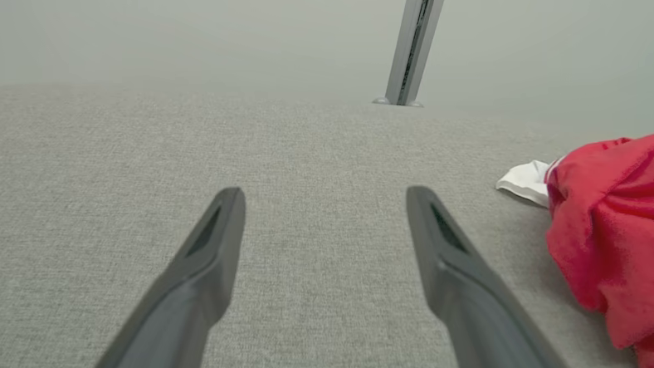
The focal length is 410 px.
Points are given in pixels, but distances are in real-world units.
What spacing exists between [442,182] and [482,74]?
58.1 centimetres

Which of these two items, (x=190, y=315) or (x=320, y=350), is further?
(x=320, y=350)

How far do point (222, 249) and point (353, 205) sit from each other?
20.6 cm

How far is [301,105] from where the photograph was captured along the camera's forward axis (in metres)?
0.453

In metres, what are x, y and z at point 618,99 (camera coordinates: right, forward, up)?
(0.639, 0.863, 0.185)

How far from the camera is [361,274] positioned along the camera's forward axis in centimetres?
23.7

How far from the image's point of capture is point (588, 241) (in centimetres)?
21.5

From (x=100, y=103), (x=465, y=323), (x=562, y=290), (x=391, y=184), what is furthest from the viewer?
(x=100, y=103)

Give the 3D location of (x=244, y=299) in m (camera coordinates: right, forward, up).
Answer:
(-0.043, 0.215, -0.060)

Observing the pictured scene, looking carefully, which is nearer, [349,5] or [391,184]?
[391,184]

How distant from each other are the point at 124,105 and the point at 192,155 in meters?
0.129

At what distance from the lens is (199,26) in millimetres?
730

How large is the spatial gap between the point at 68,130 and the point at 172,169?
0.114 m

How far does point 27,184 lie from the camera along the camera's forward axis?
271 mm

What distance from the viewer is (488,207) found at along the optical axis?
11.99 inches

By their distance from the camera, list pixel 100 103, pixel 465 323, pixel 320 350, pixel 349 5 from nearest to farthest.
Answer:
pixel 465 323 → pixel 320 350 → pixel 100 103 → pixel 349 5

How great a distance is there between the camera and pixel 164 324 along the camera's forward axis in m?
0.068

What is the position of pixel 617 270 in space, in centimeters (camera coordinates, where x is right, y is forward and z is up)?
(15.0, 20.6, -4.5)

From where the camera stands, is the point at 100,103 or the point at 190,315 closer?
the point at 190,315

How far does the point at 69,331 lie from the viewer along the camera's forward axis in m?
0.191

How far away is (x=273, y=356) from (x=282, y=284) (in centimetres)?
4.1

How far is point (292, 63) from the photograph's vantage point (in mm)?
780

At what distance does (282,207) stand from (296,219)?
1.5 centimetres
